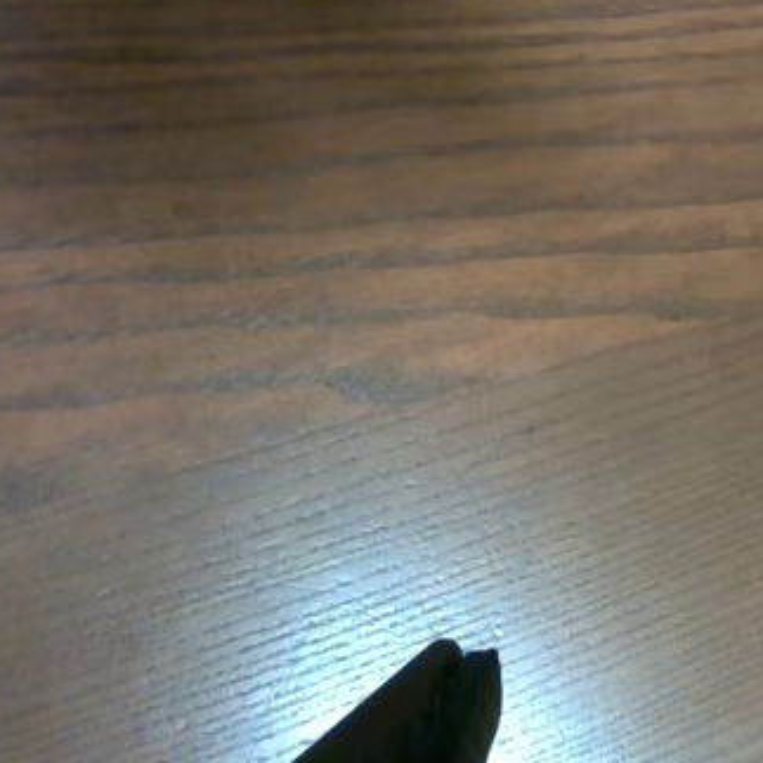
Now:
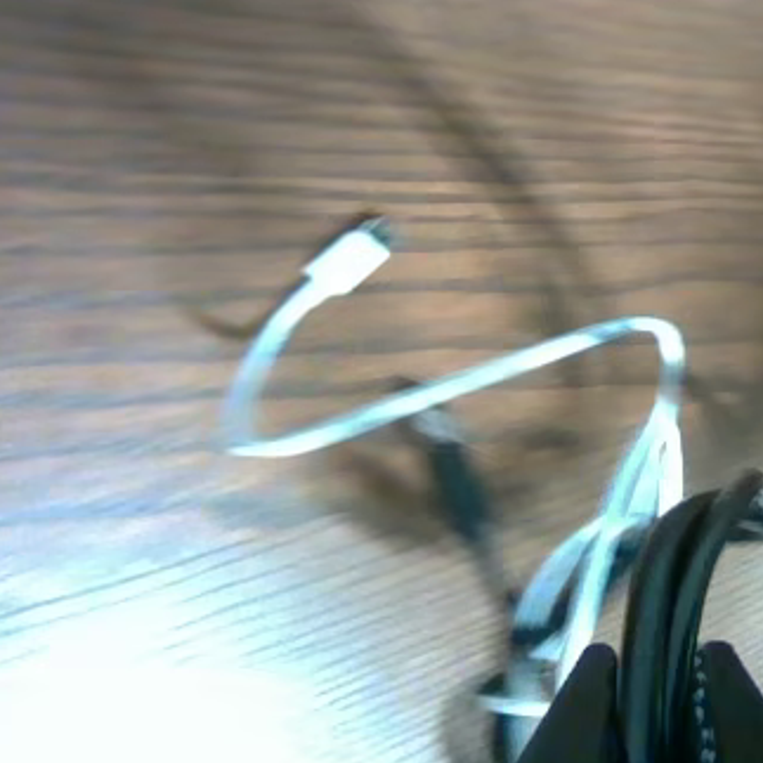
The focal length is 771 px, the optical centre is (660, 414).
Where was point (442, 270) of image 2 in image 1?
[549, 122]
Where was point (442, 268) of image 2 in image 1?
[548, 119]
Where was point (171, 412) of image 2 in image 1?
[281, 285]
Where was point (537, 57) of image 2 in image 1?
out of view
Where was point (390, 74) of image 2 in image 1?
out of view
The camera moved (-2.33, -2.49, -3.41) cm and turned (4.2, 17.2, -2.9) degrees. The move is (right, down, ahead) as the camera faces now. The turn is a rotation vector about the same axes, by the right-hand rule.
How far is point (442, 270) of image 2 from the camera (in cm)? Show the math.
In image 1: (549, 122)
Lens distortion: small
With the camera's turn undone = (549, 122) rotated by (-4.2, -17.2, 2.9) degrees = (316, 151)
Parallax in x = 316 - 442 = -126 px
Pixels from centre = 316 - 660 = -344 px
Depth = (focal length · move right - pixels from centre · move ahead) / parallax = (771 · (-2.33) - (-344) · (-3.41)) / (-126) = (-1796.43 - 1173.04) / (-126) = -2969.47 / (-126) = 23.6 cm
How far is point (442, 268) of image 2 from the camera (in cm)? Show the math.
In image 1: (548, 119)
Lens distortion: small
With the camera's turn undone = (548, 119) rotated by (-4.2, -17.2, 2.9) degrees = (315, 147)
Parallax in x = 315 - 442 = -127 px
Pixels from centre = 315 - 660 = -345 px
Depth = (focal length · move right - pixels from centre · move ahead) / parallax = (771 · (-2.33) - (-345) · (-3.41)) / (-127) = (-1796.43 - 1176.45) / (-127) = -2972.88 / (-127) = 23.4 cm
